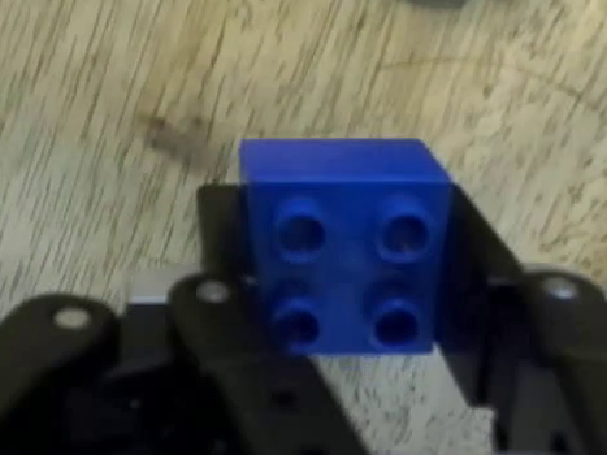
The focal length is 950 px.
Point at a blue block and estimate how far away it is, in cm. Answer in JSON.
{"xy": [347, 196], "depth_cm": 14.6}
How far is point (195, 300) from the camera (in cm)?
12.4
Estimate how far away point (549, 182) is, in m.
0.225
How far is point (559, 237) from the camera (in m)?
0.230
